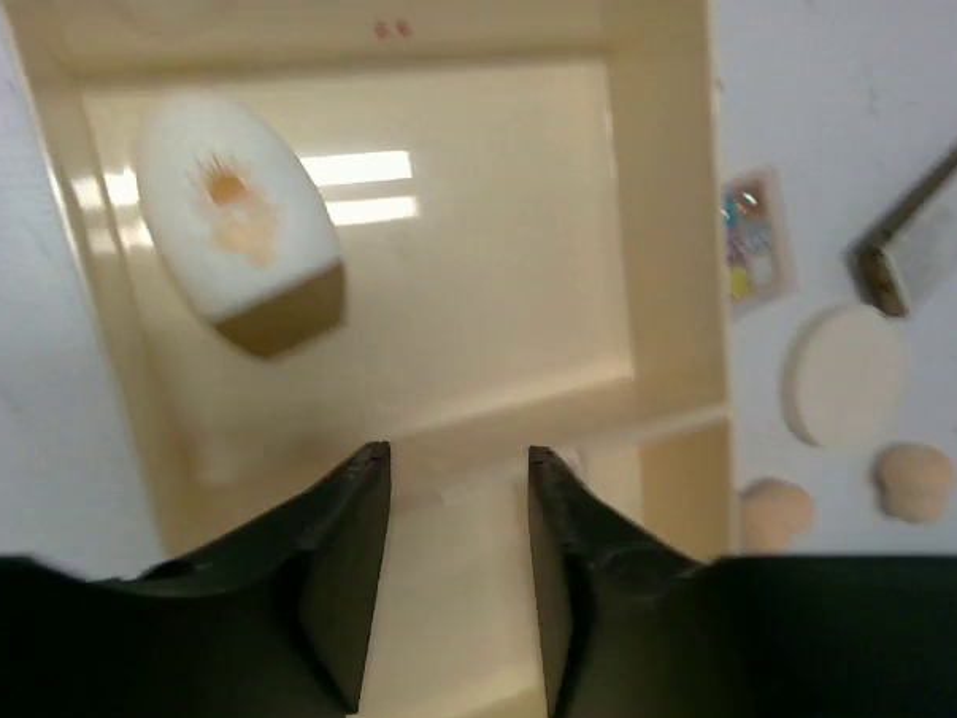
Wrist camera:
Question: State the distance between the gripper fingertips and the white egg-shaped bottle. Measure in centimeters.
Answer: 12.9 centimetres.

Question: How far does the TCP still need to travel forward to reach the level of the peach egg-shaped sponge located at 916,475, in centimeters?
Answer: 12.6 centimetres.

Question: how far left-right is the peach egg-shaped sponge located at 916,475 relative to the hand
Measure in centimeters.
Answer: Right: 28.2 centimetres.

